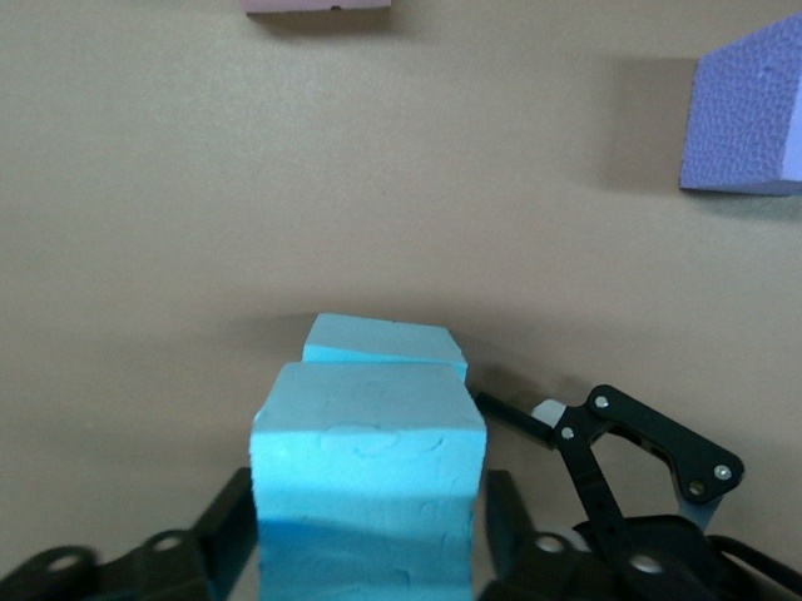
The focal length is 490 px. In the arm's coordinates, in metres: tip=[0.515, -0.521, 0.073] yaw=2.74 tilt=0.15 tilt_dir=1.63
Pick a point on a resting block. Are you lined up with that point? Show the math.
Resting block: at (744, 122)
Going straight down, the gripper lands at: (374, 489)
Offset right in the image ≈ 0.147 m
Offset up in the image ≈ 0.122 m
Image right, in the arm's axes = (cos(yaw), sin(yaw)) = (cos(2.74), sin(2.74)) = (-0.920, 0.391)
Image up, in the arm's axes = (-sin(yaw), cos(yaw)) = (-0.391, -0.920)
Move = offset right * image right + offset up * image up = 0.147 * (-0.920, 0.391) + 0.122 * (-0.391, -0.920) = (-0.183, -0.055) m
Target = tip + move = (0.515, -0.521) + (-0.183, -0.055) = (0.332, -0.576) m
Distance to move = sqrt((-0.183)^2 + (-0.055)^2) = 0.191 m
Lined up (within 0.02 m)? 0.191 >= 0.02, so no
